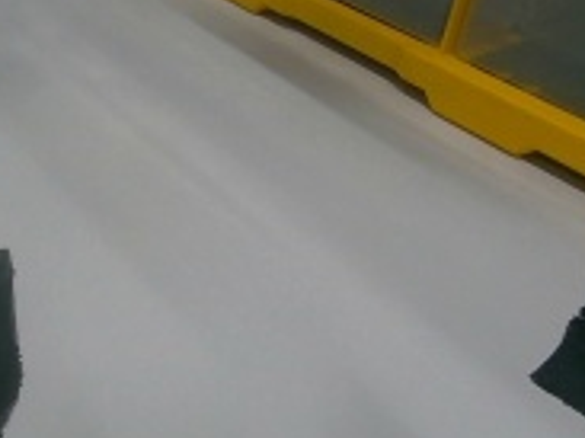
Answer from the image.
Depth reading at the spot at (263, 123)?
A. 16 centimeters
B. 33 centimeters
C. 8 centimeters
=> B. 33 centimeters
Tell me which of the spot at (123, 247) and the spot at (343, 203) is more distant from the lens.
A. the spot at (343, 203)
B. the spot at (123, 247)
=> A. the spot at (343, 203)
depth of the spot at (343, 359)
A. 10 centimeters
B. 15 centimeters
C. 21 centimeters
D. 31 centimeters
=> C. 21 centimeters
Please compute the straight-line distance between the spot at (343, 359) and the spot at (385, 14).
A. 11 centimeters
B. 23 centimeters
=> B. 23 centimeters
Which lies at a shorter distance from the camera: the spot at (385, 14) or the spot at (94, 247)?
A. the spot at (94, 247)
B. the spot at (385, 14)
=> A. the spot at (94, 247)
